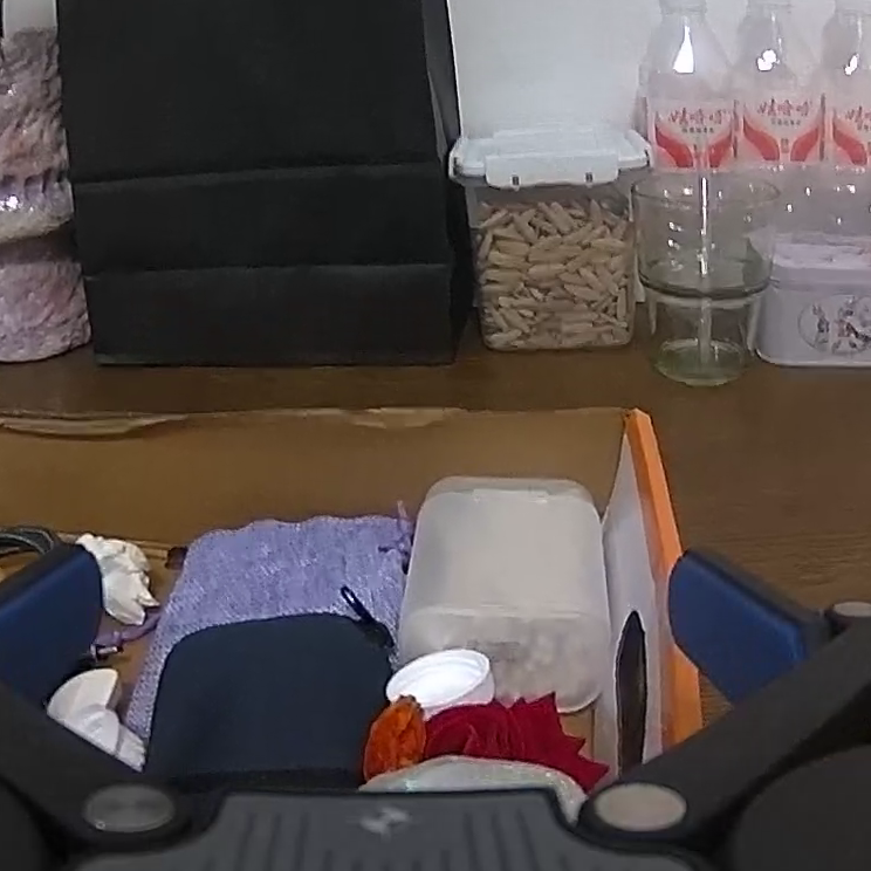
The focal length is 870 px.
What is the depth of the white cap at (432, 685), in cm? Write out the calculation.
True size ≈ 2.9 cm
Endpoints: (388, 697), (491, 670)
Apparent size = √((491 − 388)² + (697 − 670)²) = 106 px
Distance from the camera = focal length × true size / apparent size = 870 × 2.9 / 106 = 23.8 cm
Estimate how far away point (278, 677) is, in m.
0.235
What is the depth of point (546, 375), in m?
0.512
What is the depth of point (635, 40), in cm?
55.8
